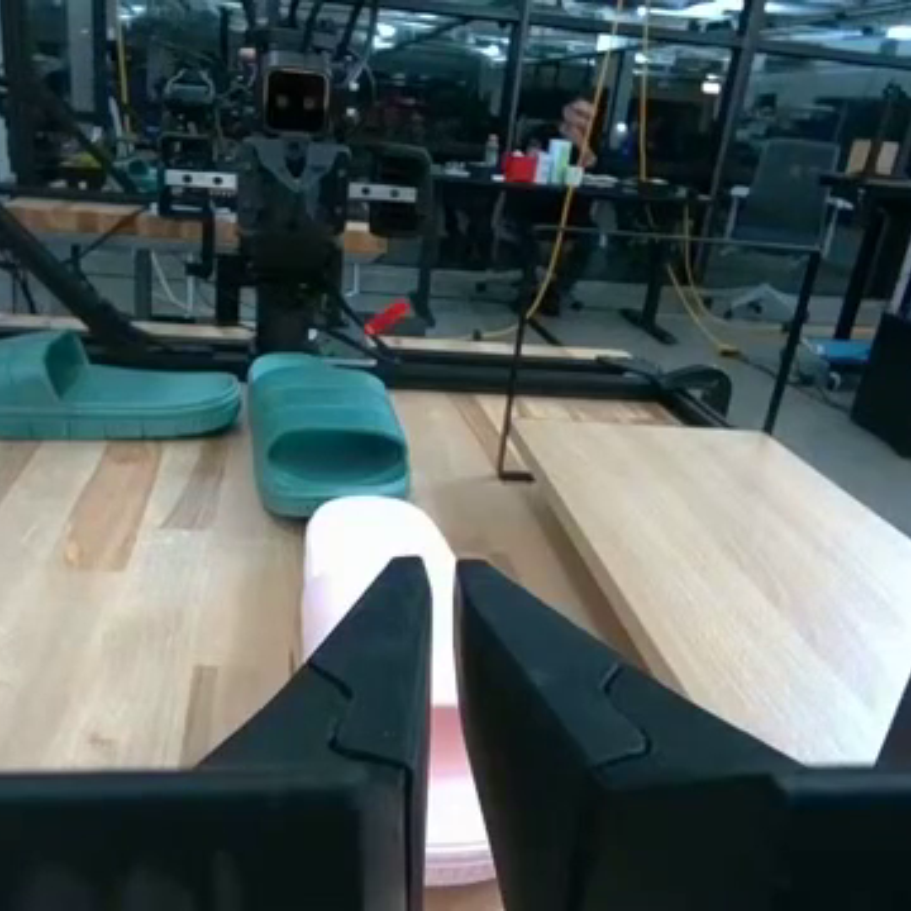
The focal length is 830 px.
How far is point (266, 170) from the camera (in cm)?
54.6
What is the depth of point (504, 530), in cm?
52.4
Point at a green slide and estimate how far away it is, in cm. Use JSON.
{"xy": [16, 388], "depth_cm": 57.7}
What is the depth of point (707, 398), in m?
0.785
